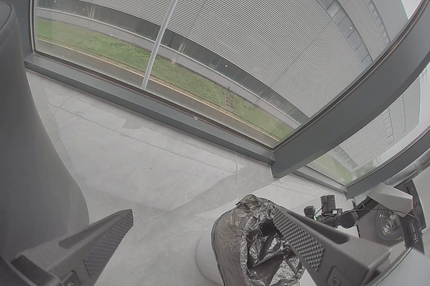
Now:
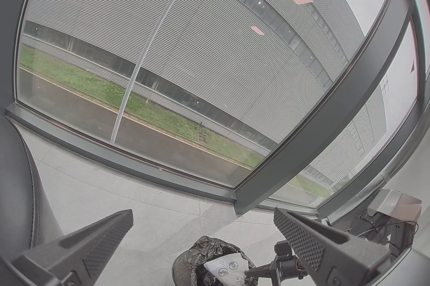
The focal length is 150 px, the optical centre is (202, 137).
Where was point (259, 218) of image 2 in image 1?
[295, 185]
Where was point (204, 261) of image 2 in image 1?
[257, 225]
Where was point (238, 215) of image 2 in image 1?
[275, 178]
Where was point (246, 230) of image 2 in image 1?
[283, 195]
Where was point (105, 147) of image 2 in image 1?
[135, 92]
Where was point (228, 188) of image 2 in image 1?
[267, 147]
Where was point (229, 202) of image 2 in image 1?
[266, 163]
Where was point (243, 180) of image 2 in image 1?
[281, 142]
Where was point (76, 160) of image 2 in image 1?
[100, 105]
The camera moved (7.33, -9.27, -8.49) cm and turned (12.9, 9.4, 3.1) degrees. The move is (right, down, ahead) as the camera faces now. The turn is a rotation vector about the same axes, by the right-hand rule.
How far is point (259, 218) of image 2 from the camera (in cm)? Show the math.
Match in image 1: (295, 185)
Lens distortion: too large to triangulate
Depth ≈ 89.6 cm
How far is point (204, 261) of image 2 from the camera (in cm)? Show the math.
Match in image 1: (257, 225)
Lens distortion: too large to triangulate
Depth ≈ 32.5 cm
